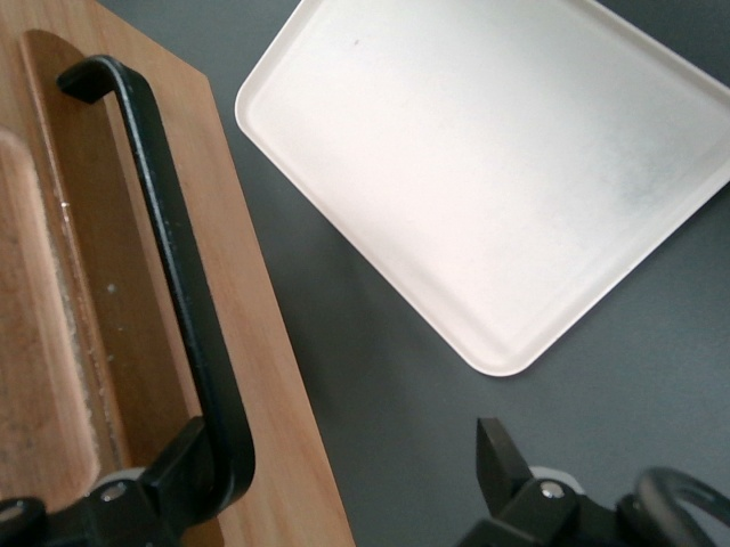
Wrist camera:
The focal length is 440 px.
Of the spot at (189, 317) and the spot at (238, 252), the spot at (238, 252) is lower.
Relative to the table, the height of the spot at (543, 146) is 0.000 m.
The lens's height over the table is 0.376 m.
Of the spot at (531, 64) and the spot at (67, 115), the spot at (67, 115) is higher.
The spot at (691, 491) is 0.255 m above the table.
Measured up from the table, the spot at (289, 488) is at 0.217 m.
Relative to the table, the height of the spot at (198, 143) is 0.194 m.
